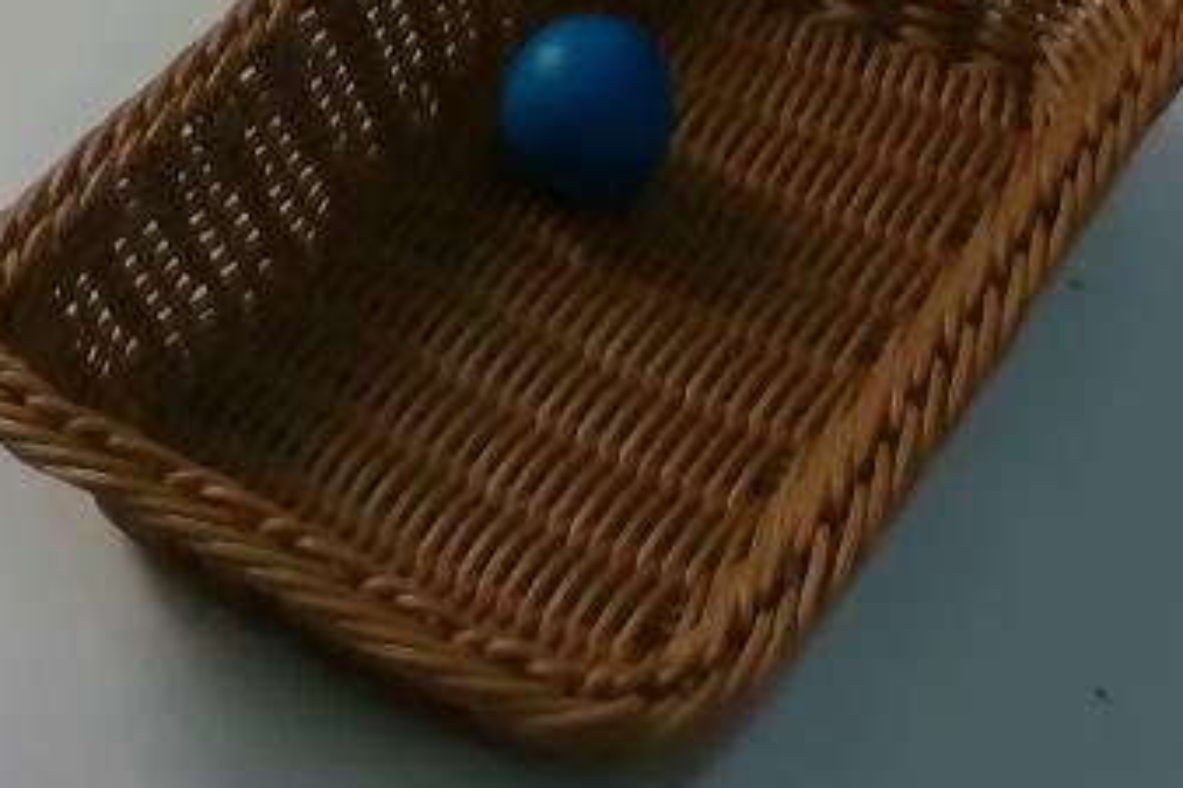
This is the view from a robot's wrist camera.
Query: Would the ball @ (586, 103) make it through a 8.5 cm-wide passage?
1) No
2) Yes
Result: 2) Yes
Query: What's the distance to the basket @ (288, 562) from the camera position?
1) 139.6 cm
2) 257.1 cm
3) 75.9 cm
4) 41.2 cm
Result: 4) 41.2 cm
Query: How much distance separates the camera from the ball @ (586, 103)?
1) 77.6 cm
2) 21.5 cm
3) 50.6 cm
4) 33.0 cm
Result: 3) 50.6 cm
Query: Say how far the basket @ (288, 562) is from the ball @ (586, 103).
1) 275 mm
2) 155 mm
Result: 2) 155 mm
